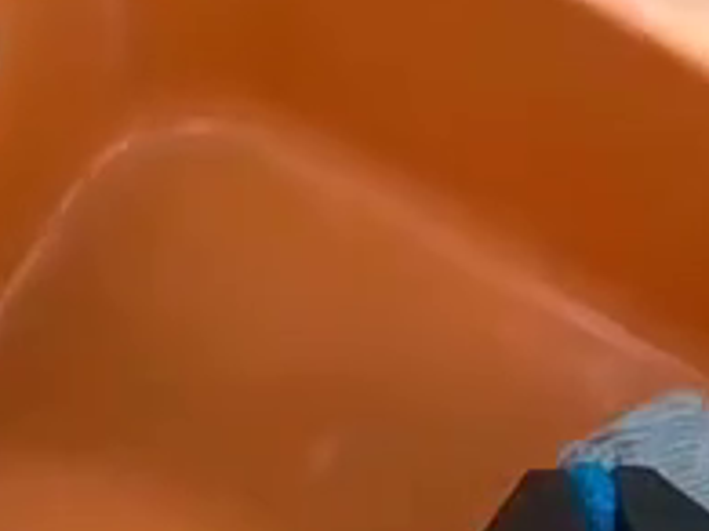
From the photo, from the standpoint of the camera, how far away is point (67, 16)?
208 mm

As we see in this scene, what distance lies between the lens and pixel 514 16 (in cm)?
20.3

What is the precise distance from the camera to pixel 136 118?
0.250 metres

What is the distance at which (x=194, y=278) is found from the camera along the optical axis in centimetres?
25.1

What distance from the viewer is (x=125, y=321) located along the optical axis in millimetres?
246

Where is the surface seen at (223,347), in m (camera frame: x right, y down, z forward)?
(-0.026, 0.017, 0.248)

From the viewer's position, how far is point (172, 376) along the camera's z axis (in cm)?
24.5

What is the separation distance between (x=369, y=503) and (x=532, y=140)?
3.23 inches

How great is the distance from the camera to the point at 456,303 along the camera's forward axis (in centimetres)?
25.8

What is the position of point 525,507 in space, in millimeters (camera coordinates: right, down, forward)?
(14, 19, 93)

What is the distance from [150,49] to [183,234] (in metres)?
0.040

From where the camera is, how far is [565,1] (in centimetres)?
19.4

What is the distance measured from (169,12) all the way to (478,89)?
2.33 inches

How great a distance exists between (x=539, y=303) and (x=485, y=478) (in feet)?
0.133

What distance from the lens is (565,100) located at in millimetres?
214

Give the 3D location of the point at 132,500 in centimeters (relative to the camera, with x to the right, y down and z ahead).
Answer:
(-4.3, 4.7, 23.8)

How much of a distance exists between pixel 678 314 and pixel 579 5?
0.087m

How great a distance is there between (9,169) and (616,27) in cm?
11.1
